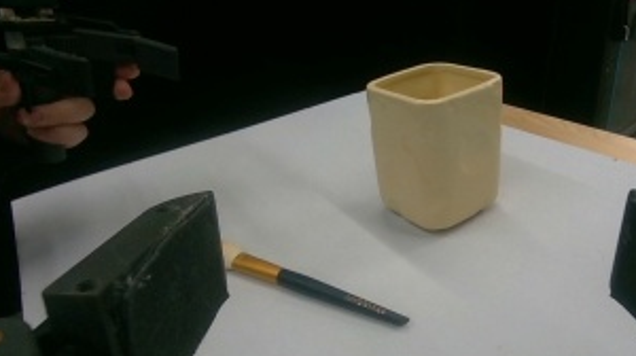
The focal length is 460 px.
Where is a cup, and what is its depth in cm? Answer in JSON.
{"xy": [433, 102], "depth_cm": 30.7}
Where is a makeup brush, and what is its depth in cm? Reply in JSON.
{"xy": [240, 261], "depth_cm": 34.8}
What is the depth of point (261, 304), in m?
0.32
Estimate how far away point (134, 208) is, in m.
0.46
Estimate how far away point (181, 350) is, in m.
0.08
